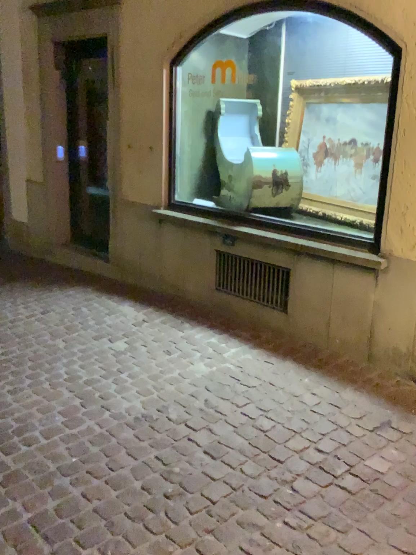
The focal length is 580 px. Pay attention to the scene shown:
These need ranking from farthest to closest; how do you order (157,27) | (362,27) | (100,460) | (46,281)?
(46,281) → (157,27) → (362,27) → (100,460)

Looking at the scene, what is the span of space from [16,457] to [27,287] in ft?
8.47

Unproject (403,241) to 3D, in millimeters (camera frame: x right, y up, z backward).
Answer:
(1070, 198, -3124)

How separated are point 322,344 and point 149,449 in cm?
147

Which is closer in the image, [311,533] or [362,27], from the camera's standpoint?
[311,533]

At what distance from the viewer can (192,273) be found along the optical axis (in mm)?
4407

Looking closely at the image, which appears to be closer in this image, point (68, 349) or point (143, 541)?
point (143, 541)

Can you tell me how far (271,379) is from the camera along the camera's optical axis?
3202 mm

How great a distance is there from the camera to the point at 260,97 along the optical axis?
465 cm

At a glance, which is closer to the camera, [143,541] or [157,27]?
[143,541]

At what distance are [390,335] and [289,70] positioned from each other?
2525mm

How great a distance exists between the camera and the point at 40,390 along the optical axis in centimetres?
309

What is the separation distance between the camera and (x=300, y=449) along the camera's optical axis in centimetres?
254

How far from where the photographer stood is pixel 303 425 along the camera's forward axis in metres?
2.73

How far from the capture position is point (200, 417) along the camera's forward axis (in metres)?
2.82

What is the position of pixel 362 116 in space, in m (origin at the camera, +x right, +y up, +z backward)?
(0.95, 0.98, -3.45)

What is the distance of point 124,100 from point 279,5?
163cm

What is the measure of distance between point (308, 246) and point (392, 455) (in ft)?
4.69

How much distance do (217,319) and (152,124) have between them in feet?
5.22

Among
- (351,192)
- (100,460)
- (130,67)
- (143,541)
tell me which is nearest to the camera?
(143,541)

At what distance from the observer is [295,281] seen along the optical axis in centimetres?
373

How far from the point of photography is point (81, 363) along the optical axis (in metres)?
3.41

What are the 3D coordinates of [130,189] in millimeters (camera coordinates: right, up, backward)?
(-642, 724, -4750)
